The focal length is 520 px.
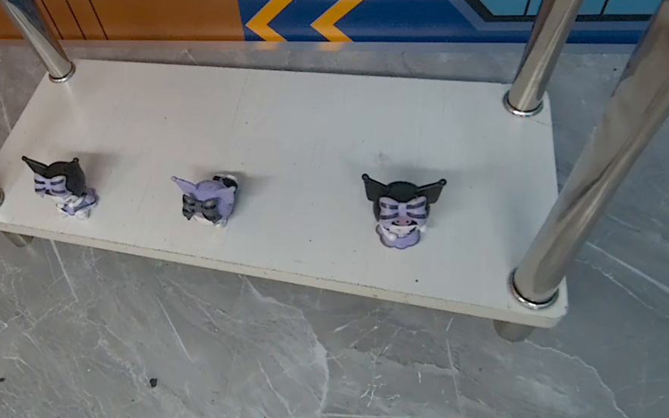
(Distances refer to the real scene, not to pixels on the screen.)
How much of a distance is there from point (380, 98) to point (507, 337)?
0.21m

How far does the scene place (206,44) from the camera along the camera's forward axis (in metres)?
0.65

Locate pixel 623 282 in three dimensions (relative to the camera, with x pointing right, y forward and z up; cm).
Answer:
(21.9, 46.1, -5.1)

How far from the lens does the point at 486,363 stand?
1.410ft

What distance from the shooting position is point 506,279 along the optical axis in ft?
1.28

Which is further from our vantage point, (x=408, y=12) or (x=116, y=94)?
(x=408, y=12)

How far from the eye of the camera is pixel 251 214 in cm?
42.1

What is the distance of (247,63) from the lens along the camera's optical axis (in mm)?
626

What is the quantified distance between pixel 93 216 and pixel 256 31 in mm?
325

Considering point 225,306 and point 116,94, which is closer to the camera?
point 225,306

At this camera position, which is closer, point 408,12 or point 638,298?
point 638,298

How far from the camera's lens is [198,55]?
63.9 centimetres

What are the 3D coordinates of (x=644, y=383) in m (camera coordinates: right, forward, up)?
(0.211, 0.423, -0.113)

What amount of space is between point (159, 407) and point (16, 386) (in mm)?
133

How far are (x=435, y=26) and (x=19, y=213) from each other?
48.5cm

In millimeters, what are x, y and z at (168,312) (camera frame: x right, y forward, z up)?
(-151, 450, -86)

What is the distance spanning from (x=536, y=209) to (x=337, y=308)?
169 millimetres

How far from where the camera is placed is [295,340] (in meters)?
0.44

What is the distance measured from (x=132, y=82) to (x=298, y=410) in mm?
335

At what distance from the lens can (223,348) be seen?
43.5 centimetres

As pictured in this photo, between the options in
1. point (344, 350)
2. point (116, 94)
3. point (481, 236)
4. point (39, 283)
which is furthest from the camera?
point (116, 94)

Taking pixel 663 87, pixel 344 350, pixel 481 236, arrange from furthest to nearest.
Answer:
pixel 344 350
pixel 481 236
pixel 663 87

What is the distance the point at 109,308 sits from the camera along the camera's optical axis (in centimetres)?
45.2
